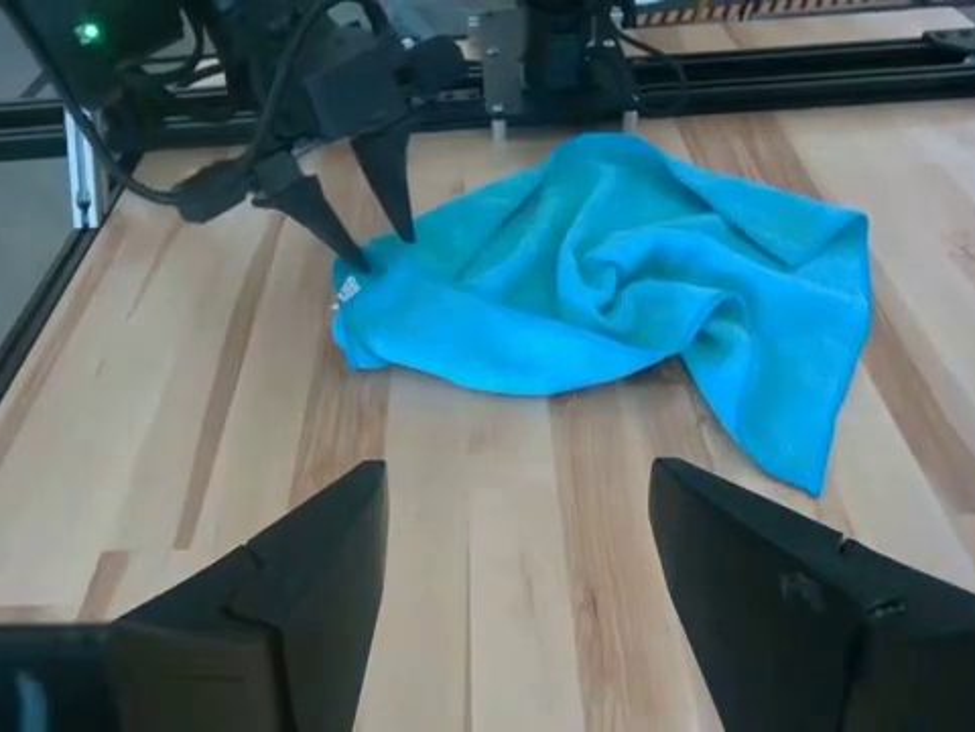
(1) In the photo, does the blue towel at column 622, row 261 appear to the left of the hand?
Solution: no
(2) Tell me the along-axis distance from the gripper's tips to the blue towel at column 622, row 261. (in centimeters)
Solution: approximately 29.6 centimeters
